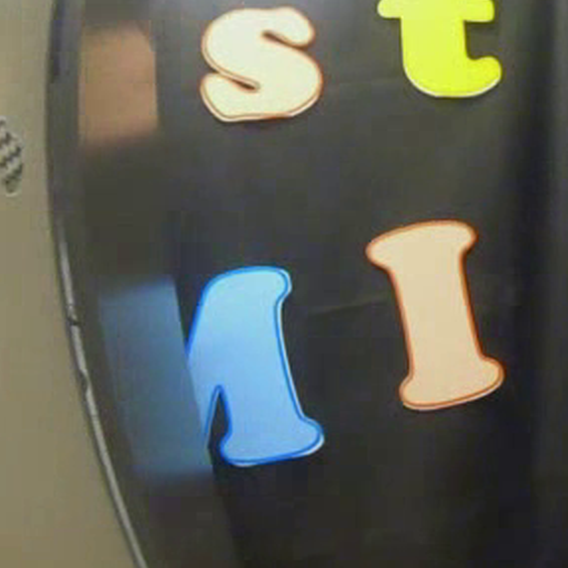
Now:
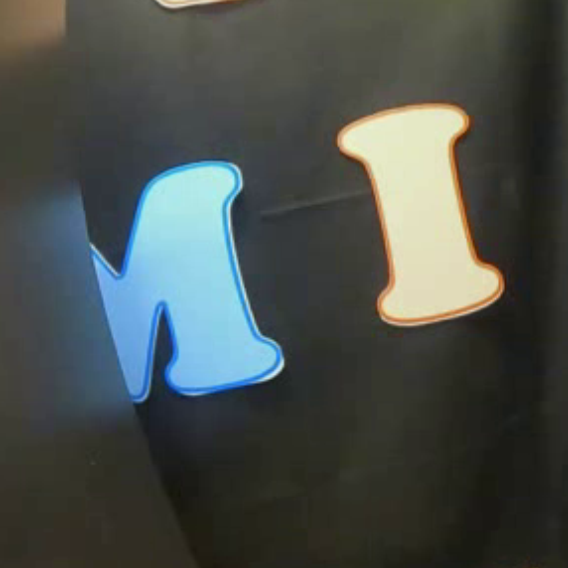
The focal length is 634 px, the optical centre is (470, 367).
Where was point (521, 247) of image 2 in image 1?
[517, 343]
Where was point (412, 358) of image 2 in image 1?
[428, 436]
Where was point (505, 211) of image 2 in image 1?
[504, 313]
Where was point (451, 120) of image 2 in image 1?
[460, 235]
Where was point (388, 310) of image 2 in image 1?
[409, 397]
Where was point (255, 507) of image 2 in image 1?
[294, 561]
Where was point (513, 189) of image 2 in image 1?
[510, 295]
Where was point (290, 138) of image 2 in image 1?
[328, 247]
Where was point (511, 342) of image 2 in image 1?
[509, 423]
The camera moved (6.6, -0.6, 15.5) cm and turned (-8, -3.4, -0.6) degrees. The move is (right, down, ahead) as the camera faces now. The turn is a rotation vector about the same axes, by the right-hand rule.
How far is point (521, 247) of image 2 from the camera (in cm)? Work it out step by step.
In image 1: (517, 343)
Lens distortion: too large to triangulate
Depth by eye ≈ 78.1 cm
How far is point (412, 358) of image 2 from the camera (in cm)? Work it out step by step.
In image 1: (428, 436)
Lens distortion: too large to triangulate
Depth by eye ≈ 77.3 cm
